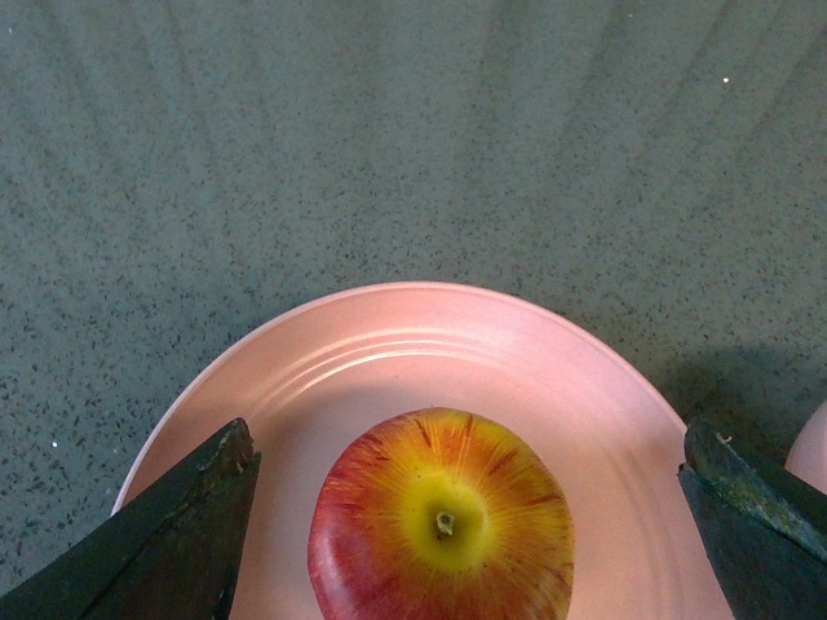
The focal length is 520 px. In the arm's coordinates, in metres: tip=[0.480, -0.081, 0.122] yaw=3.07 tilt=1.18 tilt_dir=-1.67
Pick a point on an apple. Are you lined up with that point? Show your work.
Apple: at (441, 532)
Going straight down, the gripper lands at: (437, 480)
Error right in the image ≈ 0.001 m
Error up in the image ≈ -0.011 m
Image right, in the arm's axes = (cos(yaw), sin(yaw)) = (cos(3.07), sin(3.07)) = (-0.997, 0.072)
Image up, in the arm's axes = (-sin(yaw), cos(yaw)) = (-0.072, -0.997)
Move = error right × image right + error up × image up = 0.001 × (-0.997, 0.072) + (-0.011) × (-0.072, -0.997) = (0.000, 0.011) m
New position = tip + move = (0.480, -0.081) + (0.000, 0.011) = (0.480, -0.070) m
Length of the move = √(0.000² + 0.011²) = 0.011 m
Lined up (within 0.02 m)? 0.011 < 0.02, so yes
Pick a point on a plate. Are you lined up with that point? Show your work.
Plate: at (388, 350)
Going straight down, the gripper lands at: (437, 480)
Error right in the image ≈ -0.012 m
Error up in the image ≈ 0.074 m
Image right, in the arm's axes = (cos(yaw), sin(yaw)) = (cos(3.07), sin(3.07)) = (-0.997, 0.072)
Image up, in the arm's axes = (-sin(yaw), cos(yaw)) = (-0.072, -0.997)
Move = error right × image right + error up × image up = -0.012 × (-0.997, 0.072) + 0.074 × (-0.072, -0.997) = (0.007, -0.075) m
New position = tip + move = (0.480, -0.081) + (0.007, -0.075) = (0.487, -0.156) m
Length of the move = √(0.007² + (-0.075)²) = 0.075 m
Lined up (within 0.02 m)? 0.075 ≥ 0.02, so no
